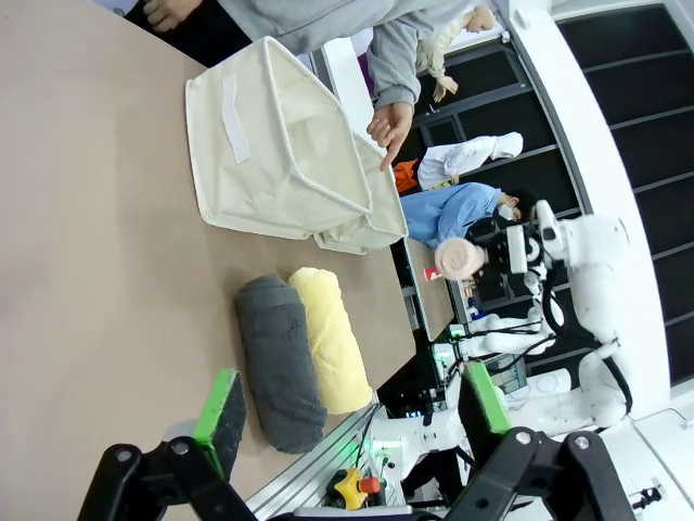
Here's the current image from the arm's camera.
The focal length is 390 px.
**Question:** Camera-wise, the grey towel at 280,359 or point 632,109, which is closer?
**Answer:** grey towel at 280,359

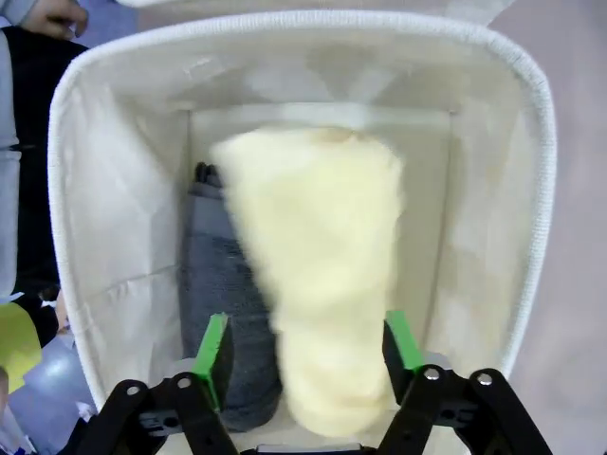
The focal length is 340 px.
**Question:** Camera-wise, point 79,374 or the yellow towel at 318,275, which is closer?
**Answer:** yellow towel at 318,275

